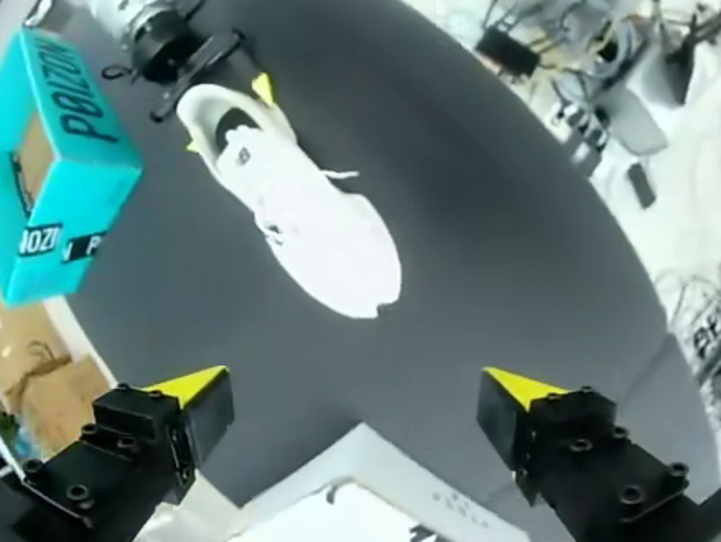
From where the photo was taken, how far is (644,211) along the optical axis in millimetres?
970

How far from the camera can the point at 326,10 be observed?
0.342 m

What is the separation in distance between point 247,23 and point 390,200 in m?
0.308

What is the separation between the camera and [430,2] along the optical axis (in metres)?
0.968

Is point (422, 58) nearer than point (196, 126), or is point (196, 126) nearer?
point (196, 126)

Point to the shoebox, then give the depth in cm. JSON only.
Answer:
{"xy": [374, 532], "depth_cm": 31.9}

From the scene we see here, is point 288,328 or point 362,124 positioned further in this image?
point 288,328

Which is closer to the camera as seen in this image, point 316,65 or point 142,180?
point 316,65

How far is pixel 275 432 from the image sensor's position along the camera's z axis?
0.429m

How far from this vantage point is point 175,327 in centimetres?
43.0

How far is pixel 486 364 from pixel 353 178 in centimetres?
26.2

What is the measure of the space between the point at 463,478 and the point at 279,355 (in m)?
0.302

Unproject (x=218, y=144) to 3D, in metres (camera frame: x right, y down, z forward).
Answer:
(-0.177, -0.154, 0.385)

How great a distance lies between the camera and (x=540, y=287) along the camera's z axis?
35.7cm

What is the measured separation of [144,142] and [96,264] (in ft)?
0.703

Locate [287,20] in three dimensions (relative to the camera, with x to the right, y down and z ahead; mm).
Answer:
(-93, -314, 350)

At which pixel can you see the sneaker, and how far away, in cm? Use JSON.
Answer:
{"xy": [310, 210], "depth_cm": 29.4}

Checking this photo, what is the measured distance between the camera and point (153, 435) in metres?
0.064

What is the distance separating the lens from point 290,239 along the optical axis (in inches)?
12.14
